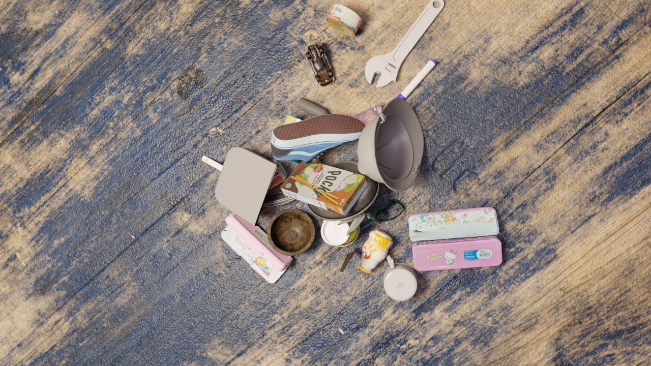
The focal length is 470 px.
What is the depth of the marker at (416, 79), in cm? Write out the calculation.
Opposite edges: (434, 60), (400, 98)
True size across the line of sight ≈ 12.9 cm
Size in pixels = √((434 - 400)² + (98 - 60)²) = 51 px
Depth = focal length · true size / size in pixels = 470 · 12.9 / 51 = 118.9 cm
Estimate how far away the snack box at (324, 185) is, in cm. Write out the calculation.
Opposite edges: (290, 175), (359, 197)
True size across the line of sight ≈ 17.3 cm
Size in pixels = √((359 - 290)² + (197 - 175)²) = 72 px
Depth = focal length · true size / size in pixels = 470 · 17.3 / 72 = 112.9 cm
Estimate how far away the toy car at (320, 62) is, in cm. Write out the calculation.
Opposite edges: (311, 44), (328, 84)
True size across the line of sight ≈ 11.3 cm
Size in pixels = √((328 - 311)² + (84 - 44)²) = 43 px
Depth = focal length · true size / size in pixels = 470 · 11.3 / 43 = 123.5 cm
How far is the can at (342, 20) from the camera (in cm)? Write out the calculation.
Opposite edges: (329, 11), (359, 28)
True size across the line of sight ≈ 8.7 cm
Size in pixels = √((359 - 329)² + (28 - 11)²) = 34 px
Depth = focal length · true size / size in pixels = 470 · 8.7 / 34 = 120.3 cm
